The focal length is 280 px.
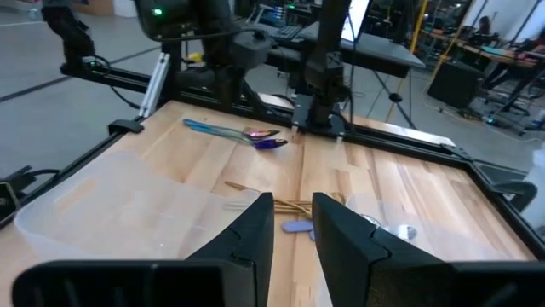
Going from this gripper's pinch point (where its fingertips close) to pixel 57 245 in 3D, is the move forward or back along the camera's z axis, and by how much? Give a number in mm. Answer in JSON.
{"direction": "forward", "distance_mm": 121}

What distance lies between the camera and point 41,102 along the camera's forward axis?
6.918 feet

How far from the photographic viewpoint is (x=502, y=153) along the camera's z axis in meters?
3.093

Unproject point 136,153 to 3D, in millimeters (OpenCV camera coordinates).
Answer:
(-232, -2, 474)

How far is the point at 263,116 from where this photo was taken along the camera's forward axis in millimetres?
670

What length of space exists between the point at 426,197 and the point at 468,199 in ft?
0.334

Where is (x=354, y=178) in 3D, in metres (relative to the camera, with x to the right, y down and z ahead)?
(0.163, 0.046, 0.537)

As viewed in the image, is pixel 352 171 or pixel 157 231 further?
pixel 352 171

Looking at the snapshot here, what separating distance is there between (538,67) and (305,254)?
17.704 feet

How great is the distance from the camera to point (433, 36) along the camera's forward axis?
4.976 m

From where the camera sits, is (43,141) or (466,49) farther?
(466,49)

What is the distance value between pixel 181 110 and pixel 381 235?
63.3 cm

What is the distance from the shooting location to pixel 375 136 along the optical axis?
2.294ft

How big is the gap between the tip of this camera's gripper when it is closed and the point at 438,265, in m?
0.070

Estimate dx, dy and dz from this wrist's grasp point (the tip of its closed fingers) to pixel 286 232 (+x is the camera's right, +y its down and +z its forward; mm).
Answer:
(11, 90, 277)

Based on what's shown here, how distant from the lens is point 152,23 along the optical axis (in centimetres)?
38.1

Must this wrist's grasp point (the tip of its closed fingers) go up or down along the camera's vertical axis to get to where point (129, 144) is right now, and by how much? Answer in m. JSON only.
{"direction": "up", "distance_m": 0.037}

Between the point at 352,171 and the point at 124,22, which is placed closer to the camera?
the point at 352,171

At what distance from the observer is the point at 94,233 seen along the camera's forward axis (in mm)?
325

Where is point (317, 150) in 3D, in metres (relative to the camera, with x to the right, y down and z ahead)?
(0.101, -0.010, 0.604)

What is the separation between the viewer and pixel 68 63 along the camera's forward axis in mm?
672

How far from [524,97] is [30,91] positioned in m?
6.233

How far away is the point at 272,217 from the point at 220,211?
0.321m

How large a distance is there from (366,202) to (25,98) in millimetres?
2710

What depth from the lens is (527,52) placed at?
4.062 meters

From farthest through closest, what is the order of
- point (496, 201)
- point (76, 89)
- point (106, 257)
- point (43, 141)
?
point (76, 89) → point (43, 141) → point (496, 201) → point (106, 257)

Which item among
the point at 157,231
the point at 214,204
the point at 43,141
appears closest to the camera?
the point at 157,231
